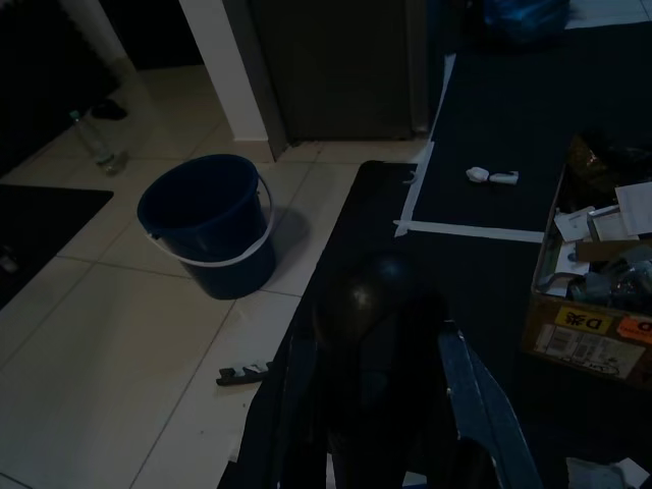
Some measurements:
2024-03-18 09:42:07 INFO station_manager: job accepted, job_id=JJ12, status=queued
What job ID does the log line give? JJ12
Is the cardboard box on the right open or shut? The cardboard box is open, with various items showing inside.
Note to self: check how much farther pixel (37,290) is from the camera than pixel (454,376). Round it. About 101 cm.
What's the distance from my viewpoint to the blue bucket at (210,222)? Round it. About 77 cm.
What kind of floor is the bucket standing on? It is standing on a floor of pale tiles.
How far is pixel (498,180) from where the picture was taken? Round it. About 100 cm.
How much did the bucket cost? Can't tell from the photo.
